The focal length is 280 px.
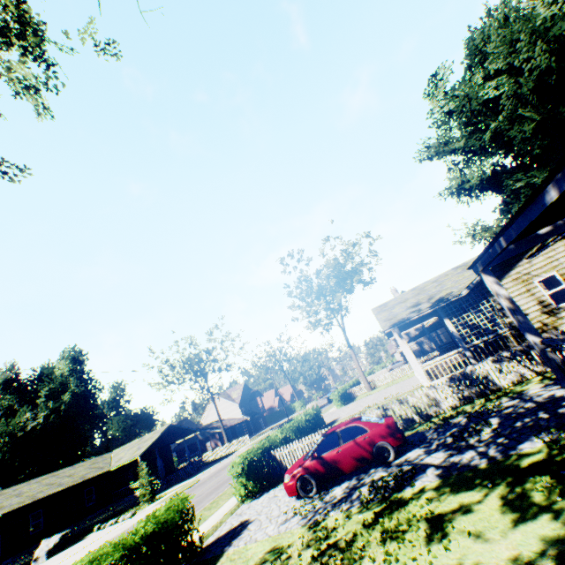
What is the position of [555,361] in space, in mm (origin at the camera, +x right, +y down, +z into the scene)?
(6604, 1910, 6828)

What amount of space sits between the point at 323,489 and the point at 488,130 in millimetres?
48170

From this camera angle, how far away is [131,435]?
252ft

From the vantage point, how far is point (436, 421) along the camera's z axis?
12055mm

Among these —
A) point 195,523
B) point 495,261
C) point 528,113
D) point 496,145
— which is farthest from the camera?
point 496,145

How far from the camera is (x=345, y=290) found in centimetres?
4488

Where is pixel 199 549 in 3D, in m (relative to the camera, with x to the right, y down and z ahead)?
(-2.94, 9.41, 9.95)

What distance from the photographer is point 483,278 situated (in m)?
7.86

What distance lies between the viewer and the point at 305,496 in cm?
1005

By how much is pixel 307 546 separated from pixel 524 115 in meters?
47.0

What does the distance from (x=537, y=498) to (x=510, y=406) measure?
6.05 meters

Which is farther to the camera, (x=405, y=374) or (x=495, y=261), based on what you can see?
(x=405, y=374)

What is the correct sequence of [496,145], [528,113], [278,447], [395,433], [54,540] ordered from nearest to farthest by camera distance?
[395,433]
[278,447]
[54,540]
[528,113]
[496,145]

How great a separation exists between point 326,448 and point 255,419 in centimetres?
6176

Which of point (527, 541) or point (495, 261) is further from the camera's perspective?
point (495, 261)

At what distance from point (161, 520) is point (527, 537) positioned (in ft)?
30.7

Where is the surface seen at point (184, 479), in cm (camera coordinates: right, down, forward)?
(-1170, 2366, 3388)

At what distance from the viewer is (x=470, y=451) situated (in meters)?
8.01

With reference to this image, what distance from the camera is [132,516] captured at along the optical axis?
939 inches

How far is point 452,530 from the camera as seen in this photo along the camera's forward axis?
17.3 feet

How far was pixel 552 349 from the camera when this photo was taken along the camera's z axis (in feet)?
21.7

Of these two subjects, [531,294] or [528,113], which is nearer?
[531,294]

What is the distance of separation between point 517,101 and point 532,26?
8583mm
